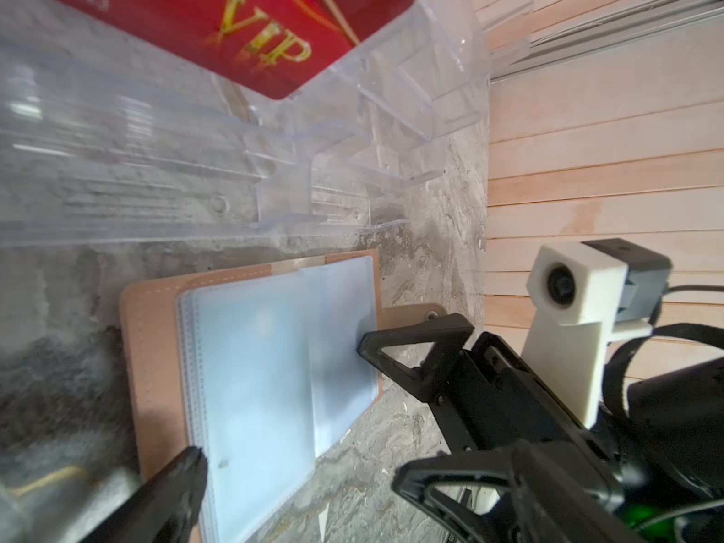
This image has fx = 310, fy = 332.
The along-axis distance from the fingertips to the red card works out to 37 mm.
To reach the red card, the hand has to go left.
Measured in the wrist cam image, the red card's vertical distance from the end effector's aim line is 104 mm up.
